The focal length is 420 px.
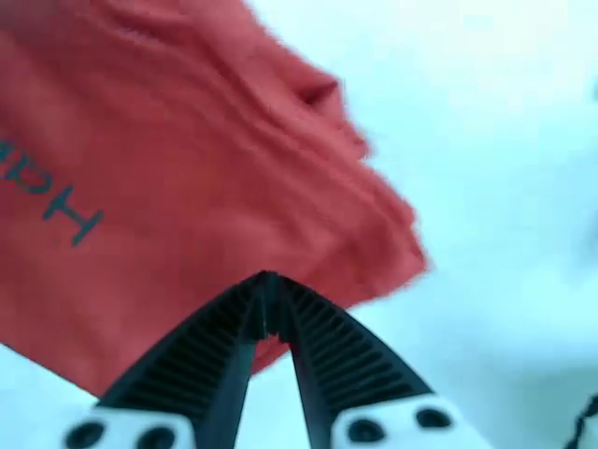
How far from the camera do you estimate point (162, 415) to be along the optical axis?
0.245ft

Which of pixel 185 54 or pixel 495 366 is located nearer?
pixel 185 54

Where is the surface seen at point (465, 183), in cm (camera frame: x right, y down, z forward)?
(6.7, -1.6, 17.0)

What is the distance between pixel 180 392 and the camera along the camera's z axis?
8.4 cm

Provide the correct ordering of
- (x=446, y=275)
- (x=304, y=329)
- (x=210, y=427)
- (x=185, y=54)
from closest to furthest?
(x=210, y=427) → (x=304, y=329) → (x=185, y=54) → (x=446, y=275)

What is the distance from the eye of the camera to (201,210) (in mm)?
173

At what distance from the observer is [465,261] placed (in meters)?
0.185

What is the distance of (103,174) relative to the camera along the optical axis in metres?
0.167

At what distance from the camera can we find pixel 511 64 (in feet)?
0.499

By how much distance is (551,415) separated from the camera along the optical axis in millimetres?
223

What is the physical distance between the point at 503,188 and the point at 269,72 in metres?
0.103

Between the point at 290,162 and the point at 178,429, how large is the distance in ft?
0.345

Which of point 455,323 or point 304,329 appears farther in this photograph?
point 455,323

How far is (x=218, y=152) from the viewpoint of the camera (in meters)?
0.165

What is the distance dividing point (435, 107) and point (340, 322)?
96mm

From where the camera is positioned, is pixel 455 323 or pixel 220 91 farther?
pixel 455 323

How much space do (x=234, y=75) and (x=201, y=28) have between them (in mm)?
18

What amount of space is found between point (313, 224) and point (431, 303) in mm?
73

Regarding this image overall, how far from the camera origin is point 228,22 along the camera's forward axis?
14.4 centimetres

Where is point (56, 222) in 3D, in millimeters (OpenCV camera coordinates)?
(-97, -1, 169)

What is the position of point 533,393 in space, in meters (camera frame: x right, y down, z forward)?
(0.120, 0.086, 0.216)

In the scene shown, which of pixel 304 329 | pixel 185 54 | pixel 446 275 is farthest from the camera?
pixel 446 275
